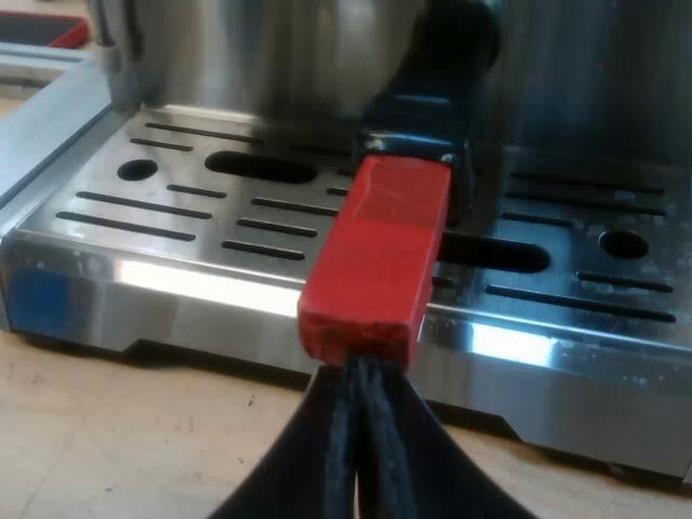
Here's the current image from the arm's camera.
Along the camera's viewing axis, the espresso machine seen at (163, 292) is 10.4 inches out.
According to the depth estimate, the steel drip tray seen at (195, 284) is 10.5 inches from the camera.
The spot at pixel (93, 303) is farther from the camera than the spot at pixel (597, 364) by 1.9 inches.
